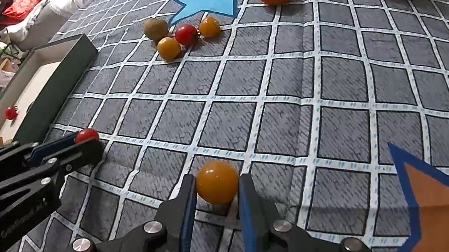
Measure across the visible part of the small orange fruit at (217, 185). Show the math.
True size ≈ 2.2 cm
Opposite edges: (217, 160), (217, 204)
Size in pixels = 204 − 160 = 44 px
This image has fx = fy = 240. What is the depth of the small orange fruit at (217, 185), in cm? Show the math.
Distance = focal length × true size ÷ size in pixels = 240 × 2.2 ÷ 44 = 12.0 cm
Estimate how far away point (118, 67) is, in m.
0.24
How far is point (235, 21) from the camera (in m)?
0.22
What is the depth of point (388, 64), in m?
0.14
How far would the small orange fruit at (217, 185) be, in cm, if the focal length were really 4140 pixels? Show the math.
Distance = focal length × true size ÷ size in pixels = 4140 × 2.2 ÷ 44 = 207.0 cm
